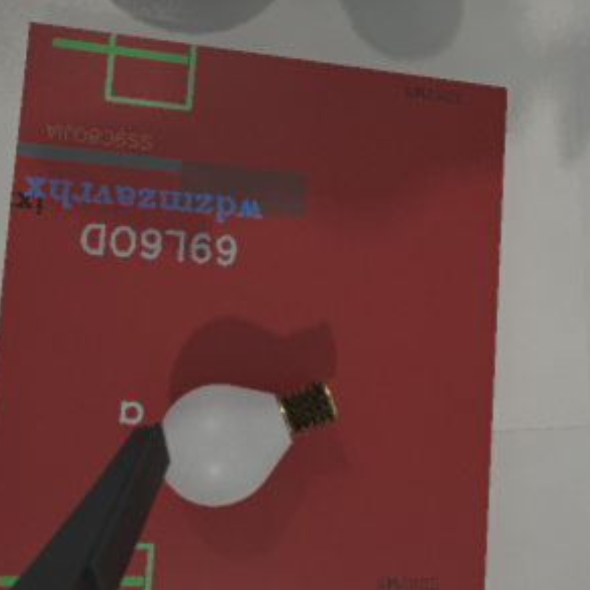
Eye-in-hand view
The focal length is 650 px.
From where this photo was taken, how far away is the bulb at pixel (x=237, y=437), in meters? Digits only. 0.162
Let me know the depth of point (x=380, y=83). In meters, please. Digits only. 0.204
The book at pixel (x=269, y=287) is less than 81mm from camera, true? No
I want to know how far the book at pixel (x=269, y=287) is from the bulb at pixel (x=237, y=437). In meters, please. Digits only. 0.051
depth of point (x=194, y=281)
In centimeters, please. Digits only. 19.5
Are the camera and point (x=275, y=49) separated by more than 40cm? No
